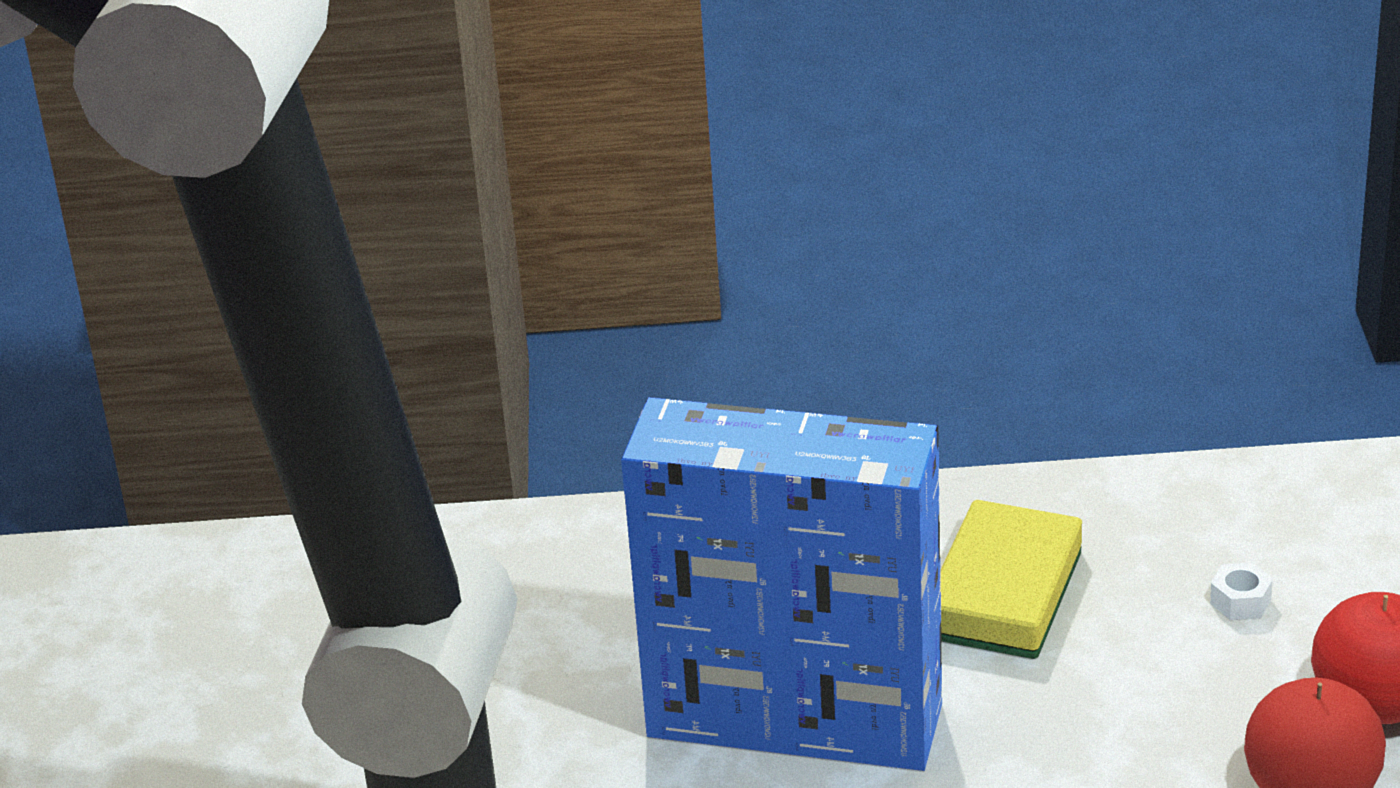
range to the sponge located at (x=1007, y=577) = 1.8m
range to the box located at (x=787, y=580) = 1.7m
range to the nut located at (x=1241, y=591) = 1.8m
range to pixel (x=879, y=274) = 3.2m
